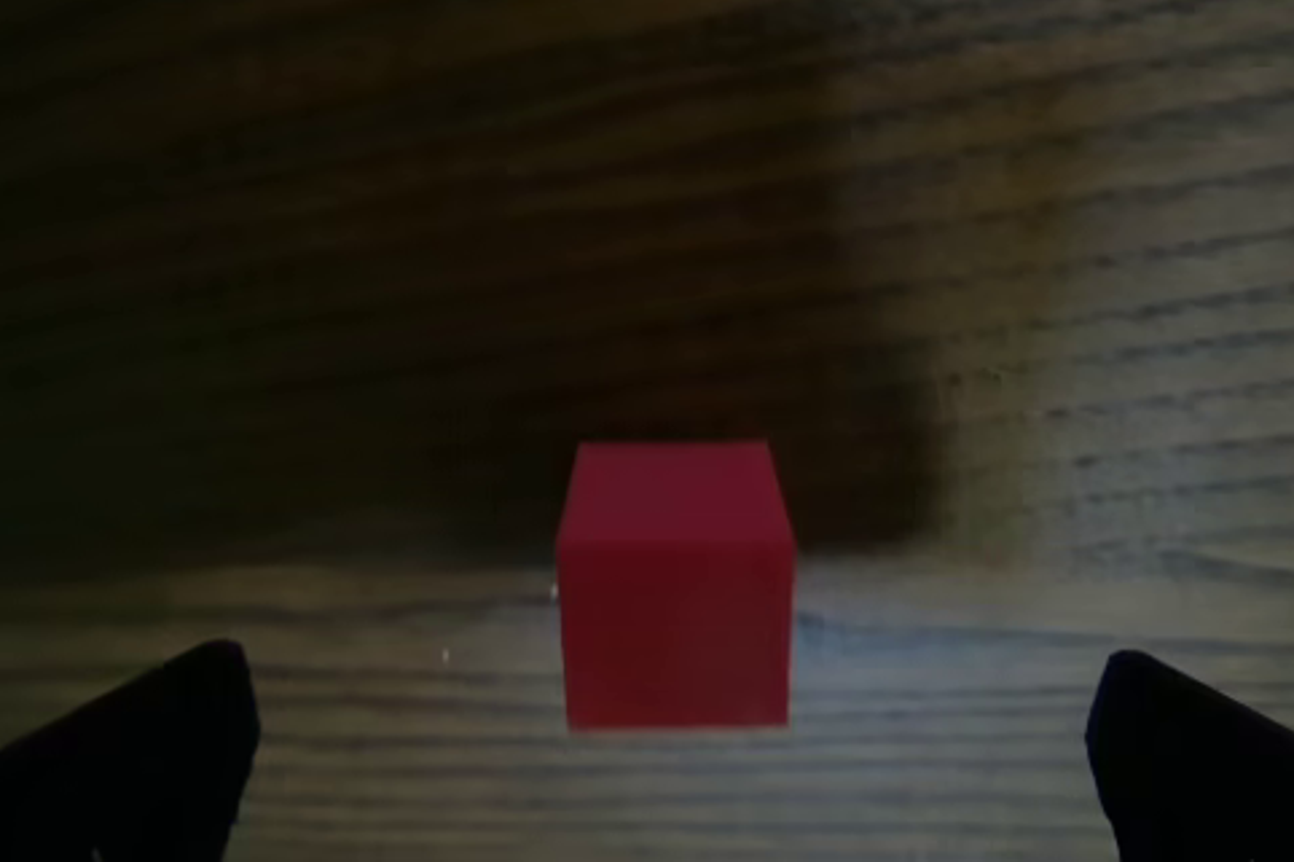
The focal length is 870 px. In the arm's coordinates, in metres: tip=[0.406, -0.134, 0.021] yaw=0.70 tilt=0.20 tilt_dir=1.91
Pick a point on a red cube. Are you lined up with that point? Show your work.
Red cube: pixel (675, 530)
Spot straight below the gripper: (662, 694)
Offset right in the image ≈ 0.001 m
Offset up in the image ≈ 0.019 m
Image right, in the arm's axes = (cos(yaw), sin(yaw)) = (cos(0.70), sin(0.70)) = (0.765, 0.644)
Image up, in the arm's axes = (-sin(yaw), cos(yaw)) = (-0.644, 0.765)
Move = offset right × image right + offset up × image up = 0.001 × (0.765, 0.644) + 0.019 × (-0.644, 0.765) = (-0.011, 0.015) m
Goal = tip + move = (0.406, -0.134) + (-0.011, 0.015) = (0.395, -0.119) m
Length of the move = √((-0.011)² + 0.015²) = 0.019 m
Lined up (within 0.02 m)? 0.019 < 0.02, so yes
